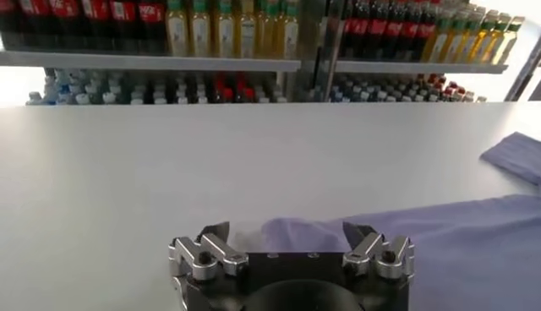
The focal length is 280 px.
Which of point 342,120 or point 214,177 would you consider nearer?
point 214,177

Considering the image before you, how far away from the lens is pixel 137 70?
103.1cm

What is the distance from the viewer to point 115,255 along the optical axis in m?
0.201

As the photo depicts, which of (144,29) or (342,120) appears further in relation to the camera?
(144,29)

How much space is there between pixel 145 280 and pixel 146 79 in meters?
1.015

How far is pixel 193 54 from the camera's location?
87.0 centimetres

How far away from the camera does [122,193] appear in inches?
9.94

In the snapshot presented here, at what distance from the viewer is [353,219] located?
25.5 centimetres

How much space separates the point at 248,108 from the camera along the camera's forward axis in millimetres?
421

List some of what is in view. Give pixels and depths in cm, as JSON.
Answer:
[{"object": "shirt", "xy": [473, 244], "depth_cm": 24.3}]

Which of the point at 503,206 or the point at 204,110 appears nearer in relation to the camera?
the point at 503,206

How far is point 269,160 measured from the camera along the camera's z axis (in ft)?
1.049

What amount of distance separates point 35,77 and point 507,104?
146.4cm

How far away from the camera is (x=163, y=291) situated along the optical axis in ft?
0.601

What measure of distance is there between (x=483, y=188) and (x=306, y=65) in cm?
71.6

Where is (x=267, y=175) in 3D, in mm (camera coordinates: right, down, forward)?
(-3, 16, 296)

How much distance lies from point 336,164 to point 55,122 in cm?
34.4

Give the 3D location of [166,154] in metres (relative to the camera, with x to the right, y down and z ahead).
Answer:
(-0.116, -0.007, 0.308)
